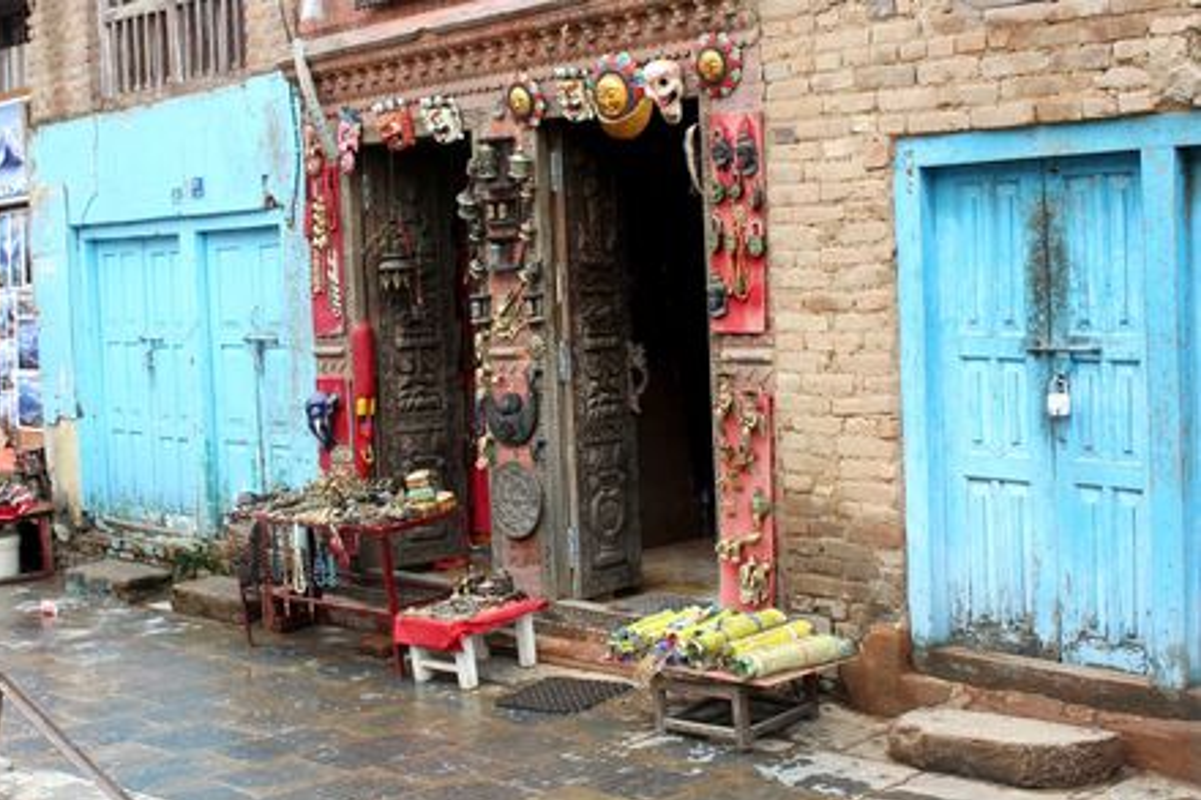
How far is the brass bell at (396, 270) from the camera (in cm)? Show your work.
Endpoints: (396, 252), (396, 292)
Actual span ≈ 26.9 cm
Span in pixels = 292 - 252 = 40 px
Focal length ≈ 1750 px
Depth = focal length * actual span / span in pixels = 1750 * 26.9 / 40 = 1176.9 cm
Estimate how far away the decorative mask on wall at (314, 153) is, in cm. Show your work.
Endpoints: (310, 125), (313, 176)
Actual span ≈ 35.6 cm
Span in pixels = sqrt((313 - 310)^2 + (176 - 125)^2) = 51 px
Depth = focal length * actual span / span in pixels = 1750 * 35.6 / 51 = 1221.6 cm
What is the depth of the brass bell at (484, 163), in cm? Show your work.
Endpoints: (482, 139), (482, 181)
Actual span ≈ 25.1 cm
Span in pixels = 181 - 139 = 42 px
Depth = focal length * actual span / span in pixels = 1750 * 25.1 / 42 = 1045.8 cm
